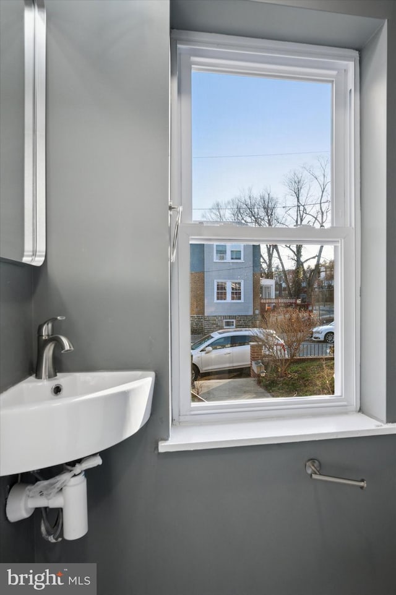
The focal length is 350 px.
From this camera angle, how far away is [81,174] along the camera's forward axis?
40.9 inches

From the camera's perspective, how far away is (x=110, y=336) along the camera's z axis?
105cm

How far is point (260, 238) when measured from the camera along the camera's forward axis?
51.4 inches

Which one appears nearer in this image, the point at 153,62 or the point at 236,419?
the point at 153,62

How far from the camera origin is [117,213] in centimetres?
106

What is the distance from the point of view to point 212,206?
1.31 meters

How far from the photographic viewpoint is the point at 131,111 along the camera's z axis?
1056 mm

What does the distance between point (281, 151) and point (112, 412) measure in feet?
3.74

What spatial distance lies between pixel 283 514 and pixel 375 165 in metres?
1.26

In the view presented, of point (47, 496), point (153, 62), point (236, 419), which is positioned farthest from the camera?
point (236, 419)

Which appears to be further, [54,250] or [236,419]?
[236,419]

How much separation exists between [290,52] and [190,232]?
80cm

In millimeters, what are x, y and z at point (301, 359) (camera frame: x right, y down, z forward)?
(403, 242, 1353)

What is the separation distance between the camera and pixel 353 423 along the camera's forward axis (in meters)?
1.24

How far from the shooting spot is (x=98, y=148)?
3.43 feet

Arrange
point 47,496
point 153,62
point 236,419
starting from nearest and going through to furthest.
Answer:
point 47,496 < point 153,62 < point 236,419

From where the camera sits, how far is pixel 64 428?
0.70 metres

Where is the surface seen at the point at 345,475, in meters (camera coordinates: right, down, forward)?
(0.51, 0.61, 1.20)

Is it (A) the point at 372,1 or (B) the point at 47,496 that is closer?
(B) the point at 47,496

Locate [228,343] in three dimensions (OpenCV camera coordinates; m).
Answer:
(0.12, 0.17, 1.31)

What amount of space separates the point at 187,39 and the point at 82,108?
1.72ft

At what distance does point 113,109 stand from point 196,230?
0.46 meters

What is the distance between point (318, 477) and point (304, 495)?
11cm
